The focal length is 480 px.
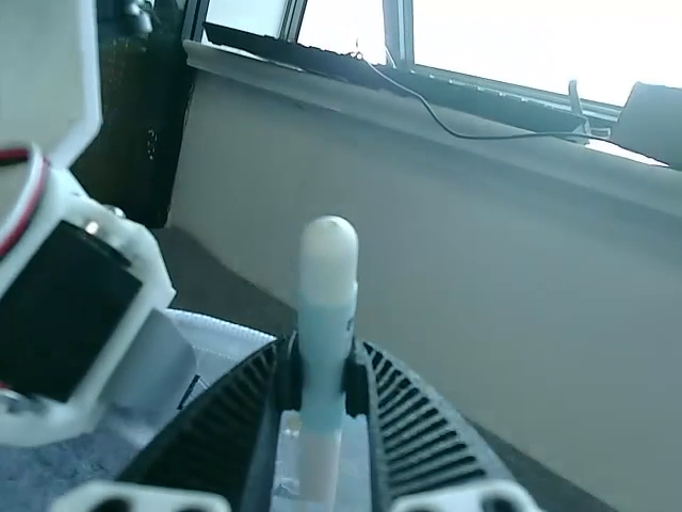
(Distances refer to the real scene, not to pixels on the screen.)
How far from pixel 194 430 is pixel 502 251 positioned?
0.380m

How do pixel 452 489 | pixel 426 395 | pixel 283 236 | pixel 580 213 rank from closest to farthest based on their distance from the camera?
pixel 452 489, pixel 426 395, pixel 580 213, pixel 283 236

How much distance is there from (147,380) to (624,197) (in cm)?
35.2

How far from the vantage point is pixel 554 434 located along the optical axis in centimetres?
43.8

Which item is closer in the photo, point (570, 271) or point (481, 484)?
point (481, 484)

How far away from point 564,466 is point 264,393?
0.425 meters

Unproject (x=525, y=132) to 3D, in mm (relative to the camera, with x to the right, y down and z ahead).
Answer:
(140, -101, 393)

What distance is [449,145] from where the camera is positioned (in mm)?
434

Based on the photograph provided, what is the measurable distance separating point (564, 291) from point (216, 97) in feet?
1.629

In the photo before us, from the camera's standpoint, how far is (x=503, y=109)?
0.406m

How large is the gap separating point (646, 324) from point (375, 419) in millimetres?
355

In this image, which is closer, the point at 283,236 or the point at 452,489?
the point at 452,489

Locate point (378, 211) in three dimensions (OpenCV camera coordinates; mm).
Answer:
(26, -48, 510)

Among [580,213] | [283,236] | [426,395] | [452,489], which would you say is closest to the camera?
[452,489]

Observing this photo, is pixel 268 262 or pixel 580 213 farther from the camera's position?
pixel 268 262

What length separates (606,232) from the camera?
375mm

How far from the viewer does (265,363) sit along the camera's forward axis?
0.112 m

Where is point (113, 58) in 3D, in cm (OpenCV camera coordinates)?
(-30.8, -25.4, 61.7)

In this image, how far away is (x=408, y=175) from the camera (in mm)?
482

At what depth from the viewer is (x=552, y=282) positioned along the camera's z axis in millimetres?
410

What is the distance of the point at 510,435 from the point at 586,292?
163 millimetres

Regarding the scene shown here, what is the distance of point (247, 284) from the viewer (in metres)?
0.640

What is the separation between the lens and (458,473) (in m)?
0.082
